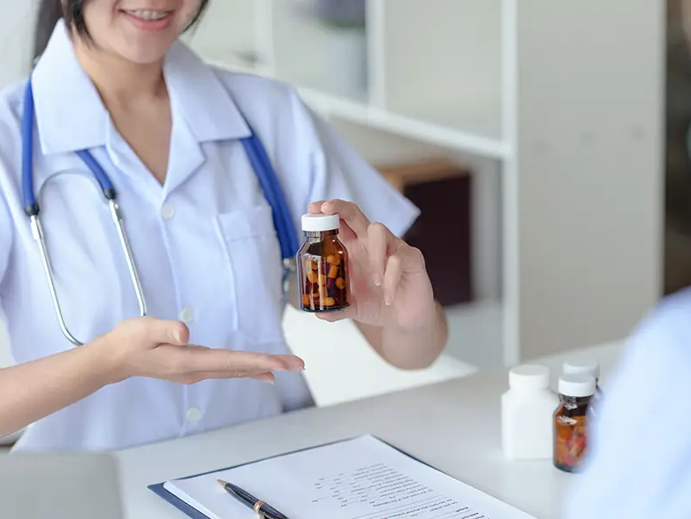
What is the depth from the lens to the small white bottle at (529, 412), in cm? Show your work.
Edge pixels: (529, 363), (529, 459)
Real size parallel to the image plane: about 8.5 cm
Size in the image = 459 - 363 = 96 px
Focal length: about 1950 px
Distance from the camera = focal length * real size / size in the image = 1950 * 8.5 / 96 = 172.7 cm
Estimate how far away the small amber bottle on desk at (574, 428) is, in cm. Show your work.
Edge pixels: (580, 373), (564, 471)
Real size parallel to the image plane: about 8.5 cm
Size in the image = sqrt((580 - 564)^2 + (471 - 373)^2) = 99 px
Distance from the camera = focal length * real size / size in the image = 1950 * 8.5 / 99 = 167.4 cm
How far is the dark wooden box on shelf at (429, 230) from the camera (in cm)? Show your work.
Edge pixels: (414, 162), (468, 302)
Real size parallel to the image plane: about 23.8 cm
Size in the image = sqrt((468 - 414)^2 + (302 - 162)^2) = 150 px
Distance from the camera = focal length * real size / size in the image = 1950 * 23.8 / 150 = 309.4 cm
